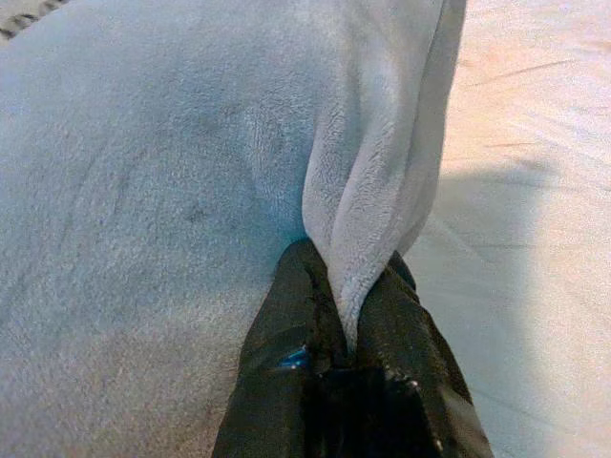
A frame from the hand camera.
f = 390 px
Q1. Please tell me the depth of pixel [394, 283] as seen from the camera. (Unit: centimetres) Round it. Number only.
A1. 7

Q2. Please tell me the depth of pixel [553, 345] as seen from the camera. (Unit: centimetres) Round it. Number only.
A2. 23

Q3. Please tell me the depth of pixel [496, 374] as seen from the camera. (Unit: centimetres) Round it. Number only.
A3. 23

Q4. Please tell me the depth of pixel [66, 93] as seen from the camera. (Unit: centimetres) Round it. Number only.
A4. 10

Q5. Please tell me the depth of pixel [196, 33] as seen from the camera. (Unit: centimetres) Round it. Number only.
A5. 10

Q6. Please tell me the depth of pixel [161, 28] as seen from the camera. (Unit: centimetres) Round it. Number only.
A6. 10

